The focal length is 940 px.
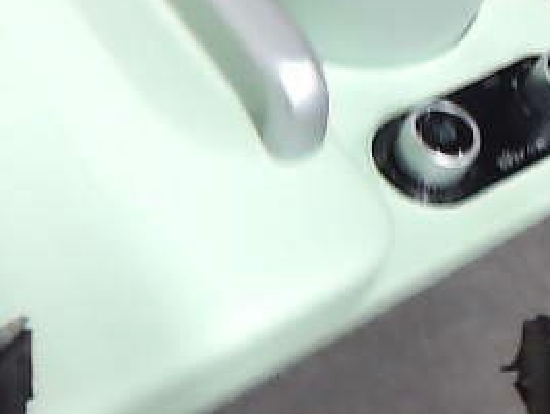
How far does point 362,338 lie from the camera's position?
0.420 m

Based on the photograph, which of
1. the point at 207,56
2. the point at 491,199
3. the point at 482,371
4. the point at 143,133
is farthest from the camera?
the point at 482,371

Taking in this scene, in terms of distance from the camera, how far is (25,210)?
318 millimetres

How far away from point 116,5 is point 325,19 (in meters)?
0.088

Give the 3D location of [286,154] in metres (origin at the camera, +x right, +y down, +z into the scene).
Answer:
(0.004, -0.019, 0.343)

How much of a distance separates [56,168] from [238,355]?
0.296ft

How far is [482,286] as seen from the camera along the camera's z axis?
0.447 m

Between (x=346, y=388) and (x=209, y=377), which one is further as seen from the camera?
(x=346, y=388)

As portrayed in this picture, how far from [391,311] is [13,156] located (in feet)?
0.618

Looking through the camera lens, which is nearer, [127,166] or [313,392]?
[127,166]

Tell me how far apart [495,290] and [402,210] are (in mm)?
94

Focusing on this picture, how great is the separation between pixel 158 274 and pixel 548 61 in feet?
0.709

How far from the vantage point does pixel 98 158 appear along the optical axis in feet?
1.096

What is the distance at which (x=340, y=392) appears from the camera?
1.326ft

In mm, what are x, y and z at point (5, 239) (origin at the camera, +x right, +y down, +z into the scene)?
(-88, 10, 310)

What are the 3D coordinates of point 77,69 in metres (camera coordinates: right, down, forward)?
(-0.075, -0.052, 0.353)

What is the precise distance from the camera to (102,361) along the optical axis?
297mm

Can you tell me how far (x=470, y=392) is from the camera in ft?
1.369

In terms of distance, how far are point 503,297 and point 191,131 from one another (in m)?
0.184

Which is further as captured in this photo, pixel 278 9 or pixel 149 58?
pixel 149 58

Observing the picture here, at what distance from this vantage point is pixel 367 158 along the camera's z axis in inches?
15.30

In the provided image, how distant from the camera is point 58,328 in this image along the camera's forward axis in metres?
0.299

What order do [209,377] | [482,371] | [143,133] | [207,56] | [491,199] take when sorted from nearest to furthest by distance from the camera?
[209,377] < [143,133] < [207,56] < [491,199] < [482,371]
